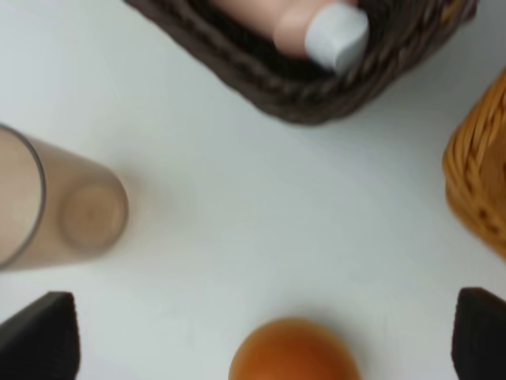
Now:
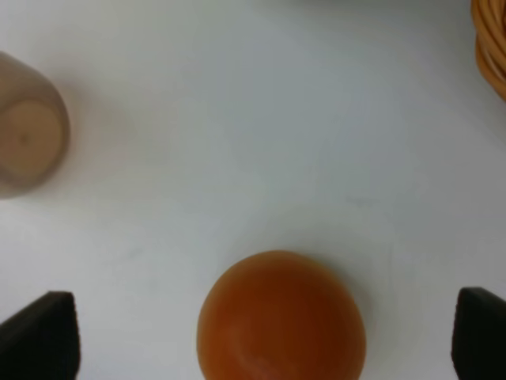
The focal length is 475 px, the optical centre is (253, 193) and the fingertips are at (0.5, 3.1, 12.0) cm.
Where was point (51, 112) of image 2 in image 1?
[113, 195]
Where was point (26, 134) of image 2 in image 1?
[92, 210]
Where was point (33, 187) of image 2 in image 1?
[98, 253]
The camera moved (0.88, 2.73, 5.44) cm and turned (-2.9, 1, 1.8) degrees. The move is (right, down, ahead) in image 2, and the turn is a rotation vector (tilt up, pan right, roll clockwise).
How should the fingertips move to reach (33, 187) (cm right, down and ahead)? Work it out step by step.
Match in image 1: (98, 253)
Lens distortion: small
With the camera's turn undone = (98, 253) rotated by (2.9, -1, -1.8) degrees = (91, 234)
Parallax in x = 91 - 33 = 58 px
Pixels from centre = 91 - 253 = -162 px
Depth = (focal length * move right - pixels from centre * move ahead) / parallax = (475 * 0.88 - (-162) * 5.44) / 58 = (418 - (-881.28)) / 58 = 1299.28 / 58 = 22.4 cm
Right of the camera: about -10.2 cm
Down from the camera: about -0.3 cm
Offset = (right, down, depth) - fingertips = (-10.2, -0.3, 22.4) - (0.5, 3.1, 12.0) = (-10.7, -3.4, 10.4) cm
Between the fingers? no
